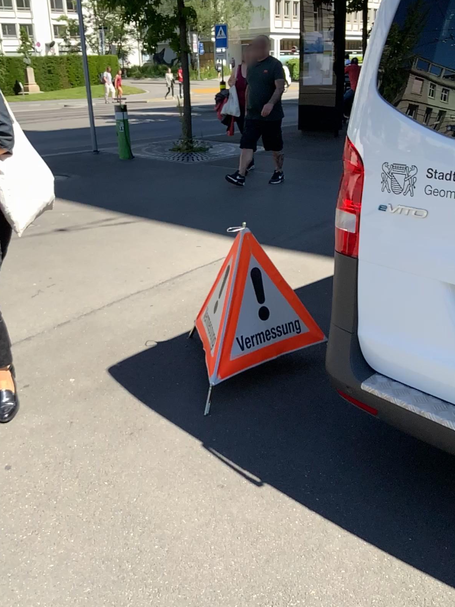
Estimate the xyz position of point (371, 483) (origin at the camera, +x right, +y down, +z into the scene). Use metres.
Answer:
(0.49, 0.62, 2.11)

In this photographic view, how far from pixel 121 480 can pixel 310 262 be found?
2.61m

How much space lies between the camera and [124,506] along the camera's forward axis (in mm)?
2013

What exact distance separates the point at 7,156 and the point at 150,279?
5.76 ft

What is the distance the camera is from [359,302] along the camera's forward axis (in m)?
1.92

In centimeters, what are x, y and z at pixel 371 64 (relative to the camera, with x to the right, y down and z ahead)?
(39, -65, 170)

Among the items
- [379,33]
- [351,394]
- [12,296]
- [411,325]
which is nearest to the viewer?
[379,33]

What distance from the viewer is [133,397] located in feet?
8.84

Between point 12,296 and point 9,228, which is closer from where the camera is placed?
point 9,228

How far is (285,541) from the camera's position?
1.86 metres

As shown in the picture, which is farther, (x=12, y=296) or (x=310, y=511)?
(x=12, y=296)

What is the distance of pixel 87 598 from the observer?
166cm

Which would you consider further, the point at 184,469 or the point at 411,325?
the point at 184,469

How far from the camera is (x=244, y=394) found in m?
2.70

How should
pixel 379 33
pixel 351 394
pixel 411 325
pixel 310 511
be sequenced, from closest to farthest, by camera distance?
pixel 379 33, pixel 411 325, pixel 310 511, pixel 351 394

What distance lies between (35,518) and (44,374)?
3.43 ft

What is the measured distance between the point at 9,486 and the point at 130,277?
2038 millimetres

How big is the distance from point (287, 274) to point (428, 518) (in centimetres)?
242

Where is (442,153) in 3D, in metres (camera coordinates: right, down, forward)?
(0.55, -0.38, 1.59)

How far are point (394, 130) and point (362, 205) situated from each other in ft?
0.74

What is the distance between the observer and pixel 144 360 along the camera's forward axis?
9.93 ft

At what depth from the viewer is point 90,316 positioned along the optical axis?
11.4 ft

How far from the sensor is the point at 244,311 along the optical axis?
110 inches
